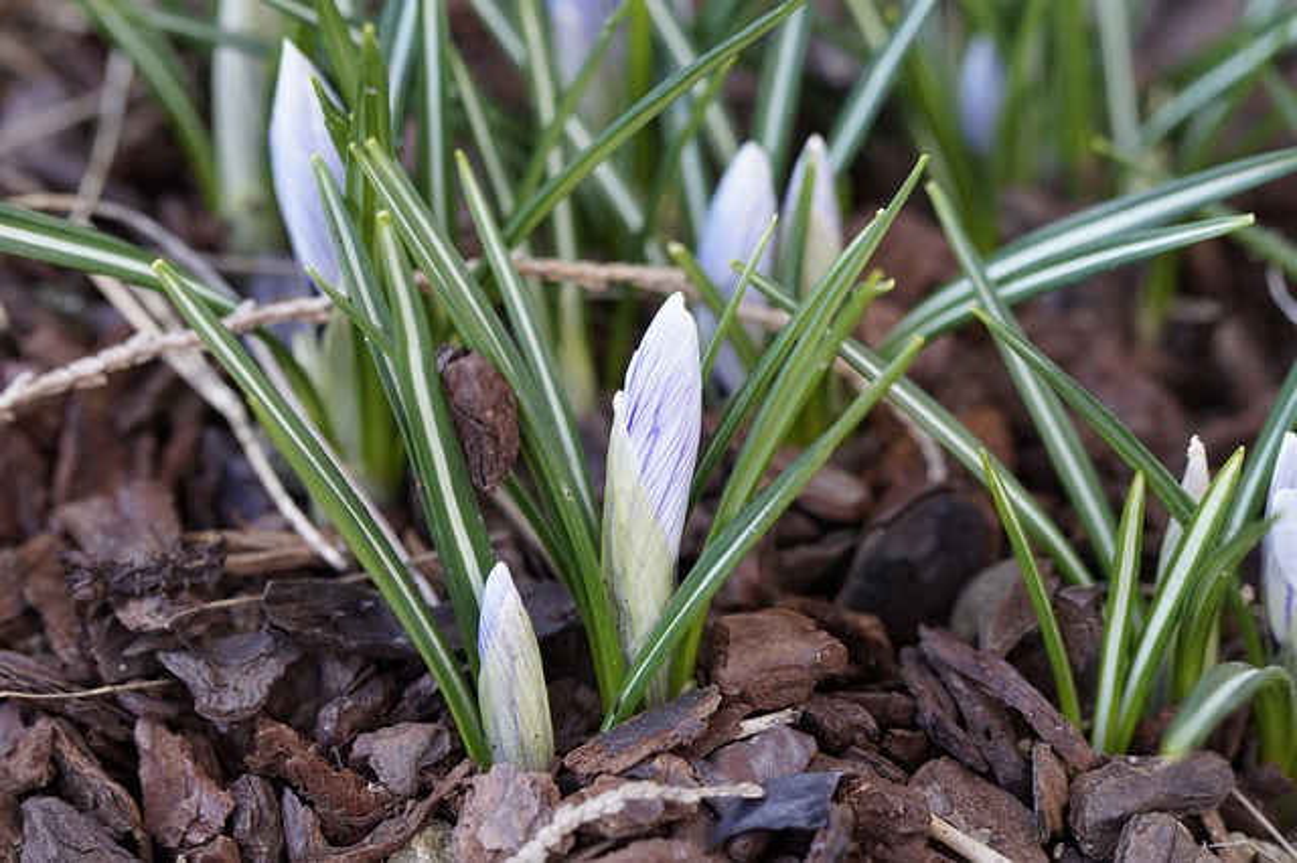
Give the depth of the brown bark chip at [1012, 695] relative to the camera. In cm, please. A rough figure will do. 30cm
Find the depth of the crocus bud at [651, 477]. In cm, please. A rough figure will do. 28cm
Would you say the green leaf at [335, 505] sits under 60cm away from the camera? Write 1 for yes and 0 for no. 1
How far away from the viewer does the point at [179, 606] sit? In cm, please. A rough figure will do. 31cm
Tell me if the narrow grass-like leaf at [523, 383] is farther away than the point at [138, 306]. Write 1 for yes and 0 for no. 0
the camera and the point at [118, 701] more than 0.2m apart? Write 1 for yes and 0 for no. 1
